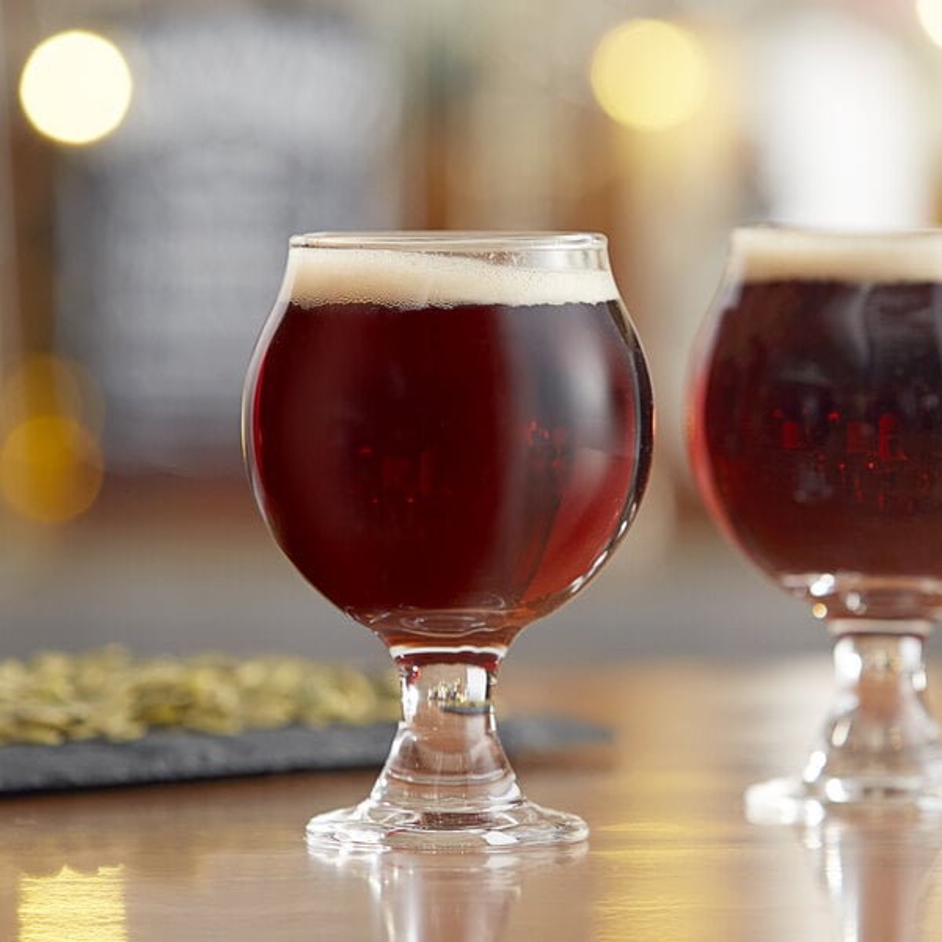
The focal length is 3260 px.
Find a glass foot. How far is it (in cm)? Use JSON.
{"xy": [443, 829], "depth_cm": 55.7}
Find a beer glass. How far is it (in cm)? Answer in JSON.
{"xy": [446, 482], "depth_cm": 55.7}
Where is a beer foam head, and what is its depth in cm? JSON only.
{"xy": [435, 280], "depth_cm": 55.9}
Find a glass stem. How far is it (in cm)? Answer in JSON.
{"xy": [446, 741], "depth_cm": 56.4}
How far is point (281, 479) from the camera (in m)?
0.57
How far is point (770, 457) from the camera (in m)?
0.62
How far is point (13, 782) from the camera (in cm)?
60.1
